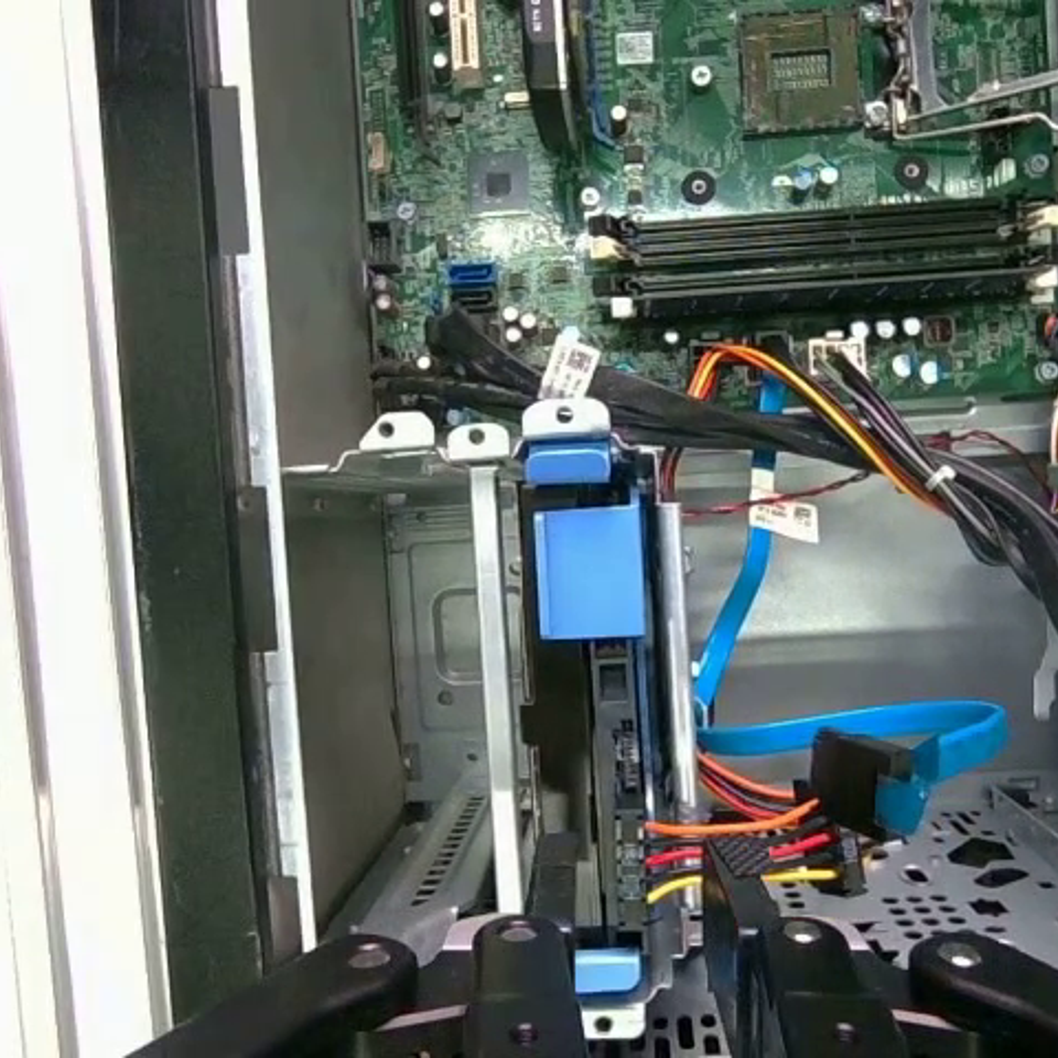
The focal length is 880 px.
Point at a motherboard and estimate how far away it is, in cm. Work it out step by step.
Pixel: (668, 177)
Edges: (366, 199), (1054, 199)
Apparent size = 1054 - 366 = 688 px
Physical size ≈ 23.8 cm
Distance from the camera = focal length * physical size / apparent size = 880 * 23.8 / 688 = 30.4 cm
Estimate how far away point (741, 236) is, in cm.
30.4
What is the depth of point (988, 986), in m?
0.103
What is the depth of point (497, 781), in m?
0.181
